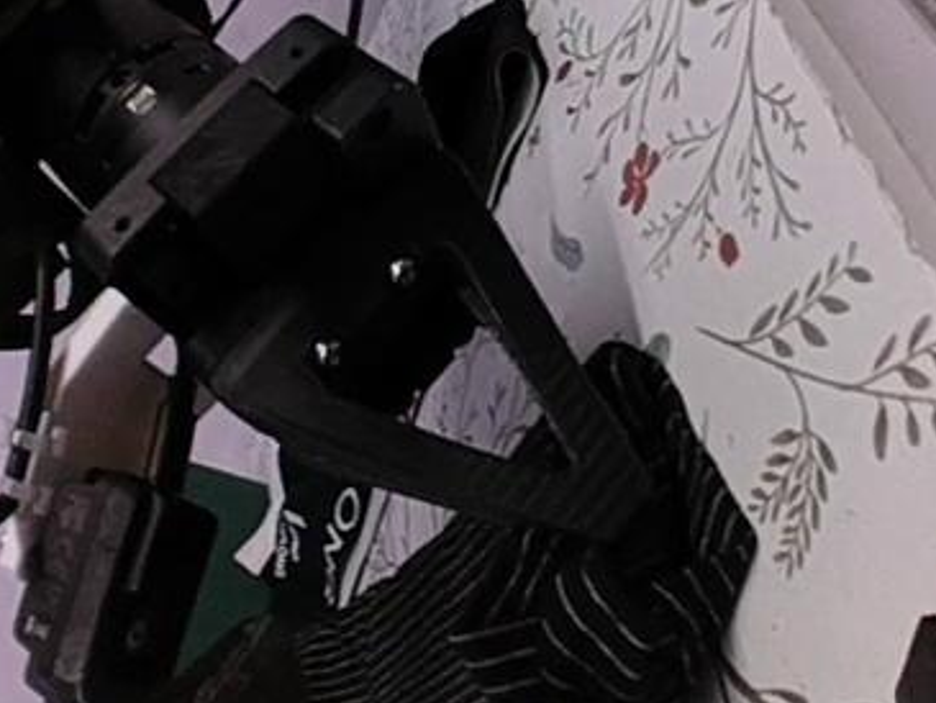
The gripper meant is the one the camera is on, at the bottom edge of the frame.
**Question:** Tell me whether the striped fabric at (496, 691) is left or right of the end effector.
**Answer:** Left.

